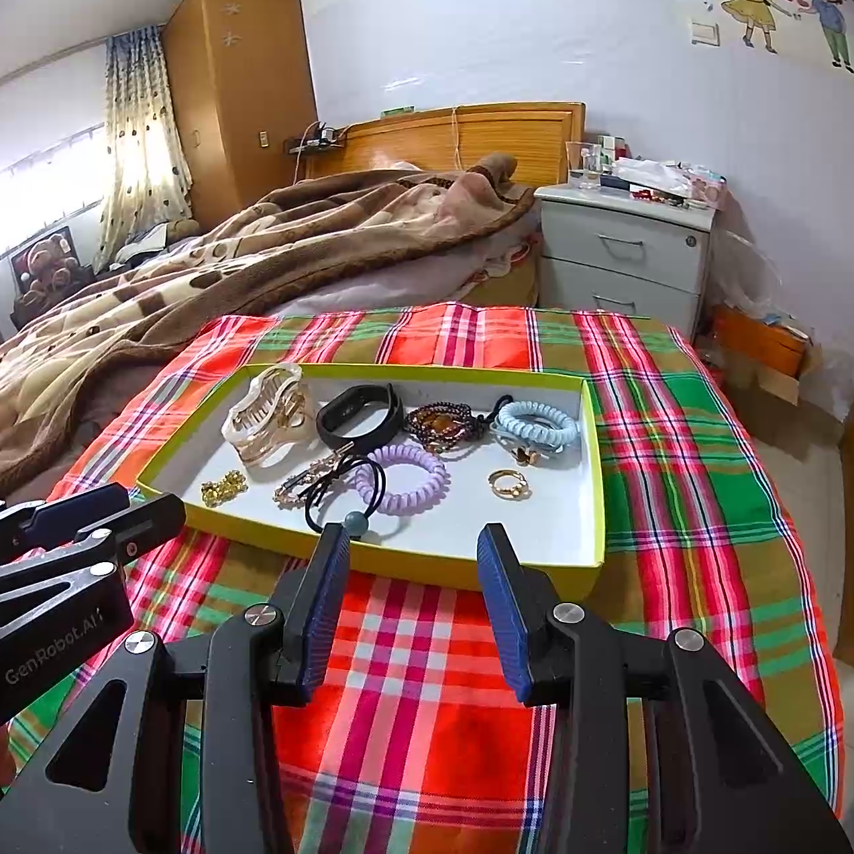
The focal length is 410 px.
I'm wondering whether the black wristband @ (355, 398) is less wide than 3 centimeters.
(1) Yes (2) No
2
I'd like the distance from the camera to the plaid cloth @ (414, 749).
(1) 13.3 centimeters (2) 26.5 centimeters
1
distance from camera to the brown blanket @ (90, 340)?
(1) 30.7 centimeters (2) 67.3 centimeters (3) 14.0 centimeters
2
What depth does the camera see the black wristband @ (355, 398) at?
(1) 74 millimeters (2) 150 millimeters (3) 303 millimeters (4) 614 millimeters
3
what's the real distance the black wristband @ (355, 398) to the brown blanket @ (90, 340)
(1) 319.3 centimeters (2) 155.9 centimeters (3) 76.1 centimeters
3
